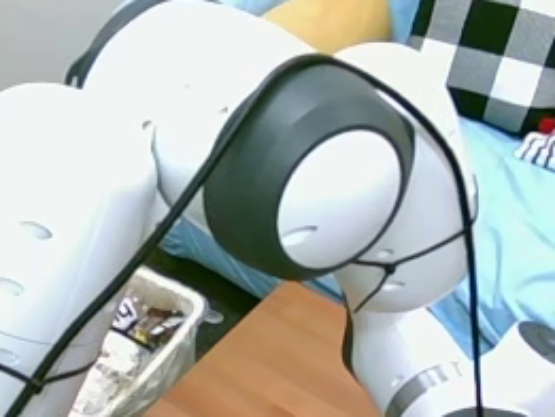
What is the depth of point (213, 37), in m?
0.41
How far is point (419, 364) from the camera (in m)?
0.72
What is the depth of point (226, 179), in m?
0.37
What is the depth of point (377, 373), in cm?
74.4
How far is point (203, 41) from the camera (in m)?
0.41
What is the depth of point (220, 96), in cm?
38.1
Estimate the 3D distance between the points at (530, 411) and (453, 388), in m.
0.08
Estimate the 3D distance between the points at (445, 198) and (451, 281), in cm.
7.4
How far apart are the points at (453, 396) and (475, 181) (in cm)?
23.5
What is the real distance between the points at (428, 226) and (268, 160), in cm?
17.4
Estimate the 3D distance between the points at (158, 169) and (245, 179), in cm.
7.4
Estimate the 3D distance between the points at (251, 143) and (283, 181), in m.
0.02
